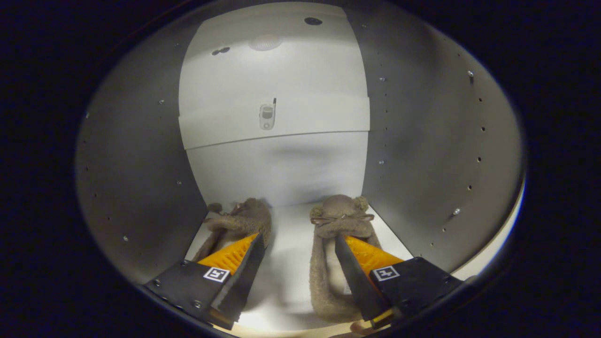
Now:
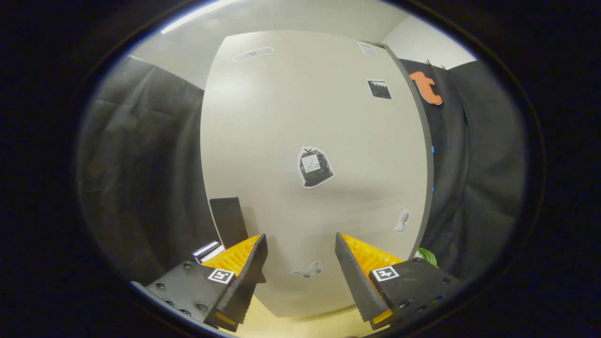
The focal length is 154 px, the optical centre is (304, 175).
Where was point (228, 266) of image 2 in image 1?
on the gripper
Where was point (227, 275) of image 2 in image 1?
on the gripper
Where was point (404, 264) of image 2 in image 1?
on the gripper
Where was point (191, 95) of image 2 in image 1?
out of view
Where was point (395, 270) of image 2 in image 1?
on the gripper
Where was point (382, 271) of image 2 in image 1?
on the gripper
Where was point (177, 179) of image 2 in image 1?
out of view
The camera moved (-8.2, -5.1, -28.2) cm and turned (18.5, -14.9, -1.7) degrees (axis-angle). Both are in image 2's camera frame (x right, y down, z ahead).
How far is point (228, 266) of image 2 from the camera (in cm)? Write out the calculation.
Match in image 1: it moves with the camera, so can't triangulate
Depth ≈ 7.8 cm
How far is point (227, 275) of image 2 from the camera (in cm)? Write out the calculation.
Match in image 1: it moves with the camera, so can't triangulate
Depth ≈ 6.3 cm
